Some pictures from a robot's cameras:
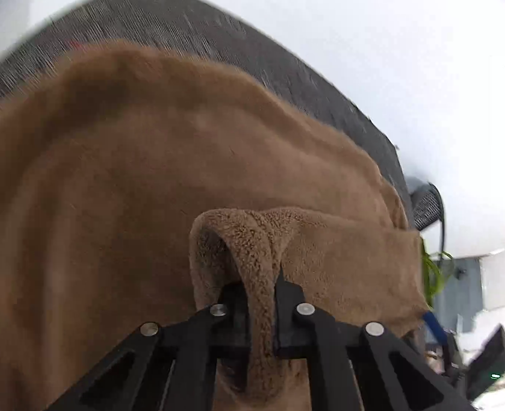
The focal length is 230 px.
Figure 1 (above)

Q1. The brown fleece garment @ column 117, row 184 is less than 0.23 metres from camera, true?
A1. yes

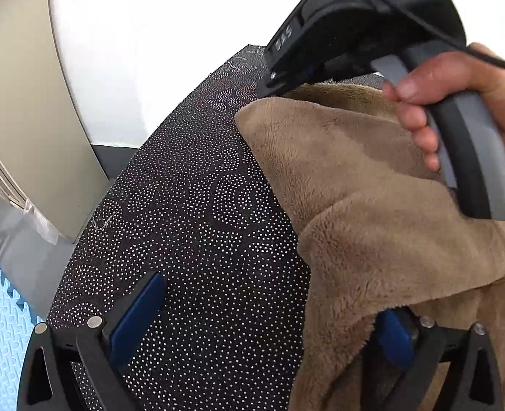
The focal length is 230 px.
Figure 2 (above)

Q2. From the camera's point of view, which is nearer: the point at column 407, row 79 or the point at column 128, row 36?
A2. the point at column 407, row 79

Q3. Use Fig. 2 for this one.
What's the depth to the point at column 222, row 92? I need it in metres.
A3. 0.24 metres

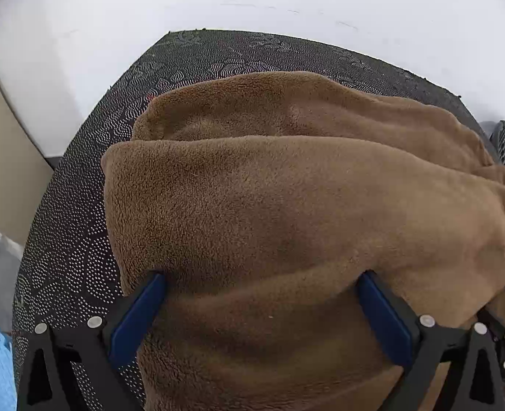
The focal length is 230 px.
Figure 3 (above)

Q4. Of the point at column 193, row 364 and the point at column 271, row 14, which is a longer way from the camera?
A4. the point at column 271, row 14

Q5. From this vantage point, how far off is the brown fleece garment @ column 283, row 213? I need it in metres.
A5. 0.11 metres

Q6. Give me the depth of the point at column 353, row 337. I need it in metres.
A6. 0.09 metres

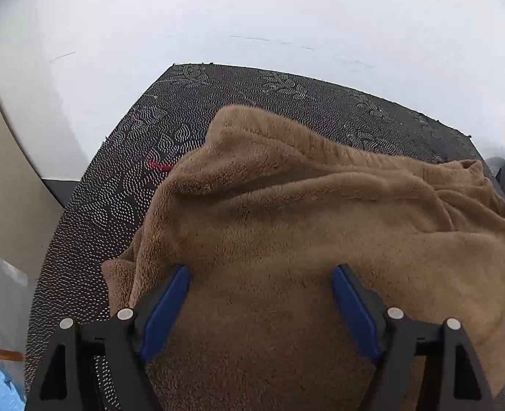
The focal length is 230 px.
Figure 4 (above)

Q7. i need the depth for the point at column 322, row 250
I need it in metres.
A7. 0.13 metres

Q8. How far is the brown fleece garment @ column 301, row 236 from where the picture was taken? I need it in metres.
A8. 0.14 metres

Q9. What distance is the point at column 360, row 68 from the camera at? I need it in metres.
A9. 0.35 metres

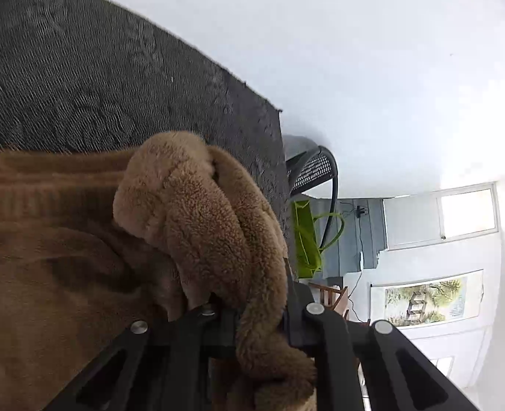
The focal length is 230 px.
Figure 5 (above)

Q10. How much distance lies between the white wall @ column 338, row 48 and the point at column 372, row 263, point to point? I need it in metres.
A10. 2.96 metres

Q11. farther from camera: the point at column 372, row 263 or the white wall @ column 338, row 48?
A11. the point at column 372, row 263

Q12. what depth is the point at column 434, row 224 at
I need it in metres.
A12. 2.40 metres

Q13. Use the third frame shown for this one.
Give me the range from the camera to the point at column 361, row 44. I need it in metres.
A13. 0.37 metres

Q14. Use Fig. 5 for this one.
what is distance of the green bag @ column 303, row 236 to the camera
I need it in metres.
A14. 0.70 metres

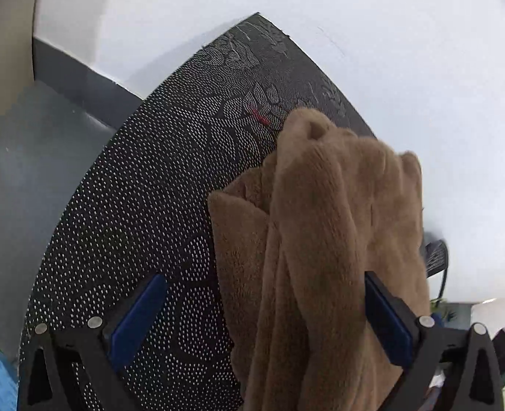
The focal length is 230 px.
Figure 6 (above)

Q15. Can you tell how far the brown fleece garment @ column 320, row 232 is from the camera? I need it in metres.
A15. 0.10 metres

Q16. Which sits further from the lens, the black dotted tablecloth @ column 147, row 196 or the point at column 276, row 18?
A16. the point at column 276, row 18

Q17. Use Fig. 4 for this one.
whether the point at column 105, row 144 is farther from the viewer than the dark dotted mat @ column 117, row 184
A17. yes

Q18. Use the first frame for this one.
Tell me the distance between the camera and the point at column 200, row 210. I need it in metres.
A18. 0.14 metres

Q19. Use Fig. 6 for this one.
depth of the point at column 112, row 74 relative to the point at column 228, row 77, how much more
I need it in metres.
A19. 0.30 metres

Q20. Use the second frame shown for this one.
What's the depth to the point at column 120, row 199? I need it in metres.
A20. 0.14 metres

